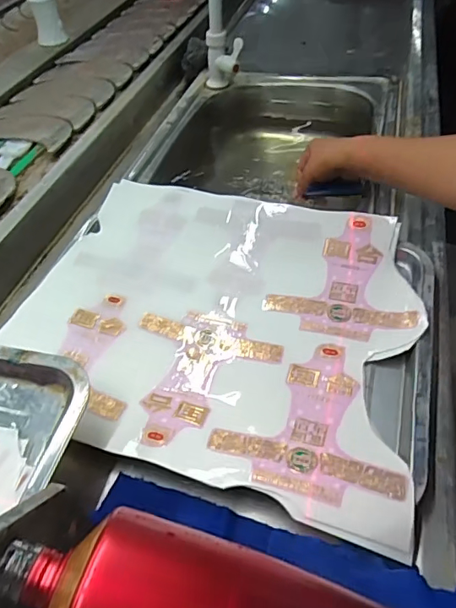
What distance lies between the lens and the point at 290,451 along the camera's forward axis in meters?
0.373

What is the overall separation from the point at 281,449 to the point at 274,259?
0.212 m

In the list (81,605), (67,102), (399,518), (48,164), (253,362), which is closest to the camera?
(81,605)

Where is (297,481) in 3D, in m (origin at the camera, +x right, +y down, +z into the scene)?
(0.047, 0.121, 0.350)

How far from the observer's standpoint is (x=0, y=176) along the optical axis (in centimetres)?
65.6

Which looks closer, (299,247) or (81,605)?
(81,605)

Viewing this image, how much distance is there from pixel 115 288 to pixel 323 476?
0.917ft

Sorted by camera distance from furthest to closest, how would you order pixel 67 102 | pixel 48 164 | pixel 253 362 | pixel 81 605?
pixel 67 102 > pixel 48 164 > pixel 253 362 > pixel 81 605

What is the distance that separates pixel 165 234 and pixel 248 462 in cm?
28.4

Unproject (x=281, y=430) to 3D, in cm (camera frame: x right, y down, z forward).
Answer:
(4.1, 9.6, 38.9)

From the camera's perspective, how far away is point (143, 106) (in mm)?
870

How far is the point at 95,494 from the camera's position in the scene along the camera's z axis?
1.221 ft

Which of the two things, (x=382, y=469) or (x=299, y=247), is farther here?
(x=299, y=247)

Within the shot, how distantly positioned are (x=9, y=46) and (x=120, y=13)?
0.303 meters

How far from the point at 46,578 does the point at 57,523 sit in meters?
0.125

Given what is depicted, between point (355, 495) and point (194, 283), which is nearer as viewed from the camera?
point (355, 495)

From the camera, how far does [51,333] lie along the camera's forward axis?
46.5cm

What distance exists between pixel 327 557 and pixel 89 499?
0.174 meters

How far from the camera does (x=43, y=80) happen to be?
0.878m

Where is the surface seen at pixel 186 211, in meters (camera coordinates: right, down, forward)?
(-0.049, -0.108, 0.568)

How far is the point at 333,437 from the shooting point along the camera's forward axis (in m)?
0.386

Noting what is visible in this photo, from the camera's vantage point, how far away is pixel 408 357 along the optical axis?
42.3cm

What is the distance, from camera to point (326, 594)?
0.797 feet
